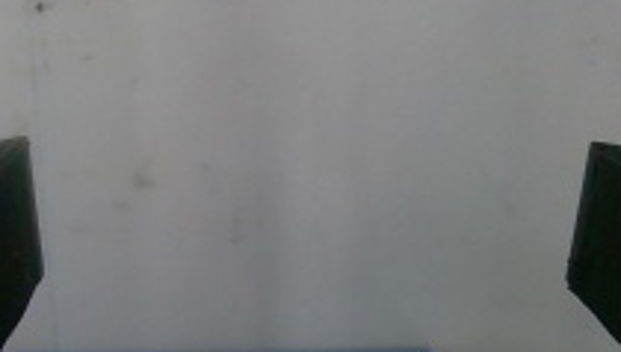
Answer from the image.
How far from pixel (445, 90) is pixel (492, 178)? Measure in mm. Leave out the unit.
40
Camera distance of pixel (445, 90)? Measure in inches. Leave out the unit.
9.6
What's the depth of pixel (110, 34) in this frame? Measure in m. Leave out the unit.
0.228
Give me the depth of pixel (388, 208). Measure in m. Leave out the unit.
0.257
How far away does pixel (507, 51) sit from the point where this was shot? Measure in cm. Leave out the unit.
24.2
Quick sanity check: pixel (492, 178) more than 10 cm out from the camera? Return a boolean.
True
